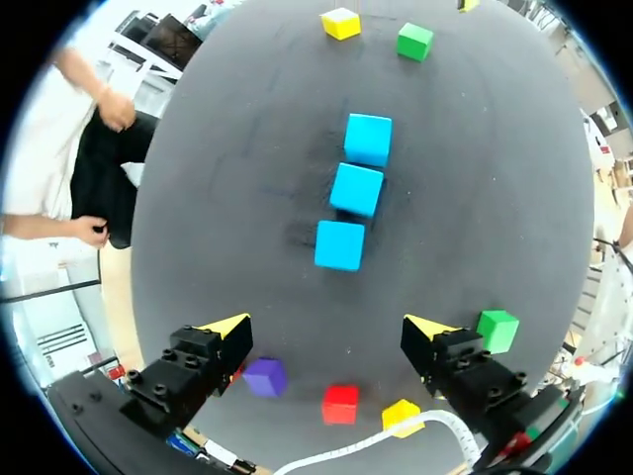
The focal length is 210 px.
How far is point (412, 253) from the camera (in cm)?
15.5
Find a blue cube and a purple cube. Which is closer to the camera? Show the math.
Blue cube: at (339, 239), depth: about 13.6 cm
Purple cube: at (264, 375), depth: about 15.8 cm
Compare the depths: 13.6 < 15.8
Closer to the camera: blue cube
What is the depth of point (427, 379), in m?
0.067
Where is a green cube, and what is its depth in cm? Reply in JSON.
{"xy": [493, 321], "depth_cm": 12.2}
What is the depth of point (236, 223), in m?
0.184
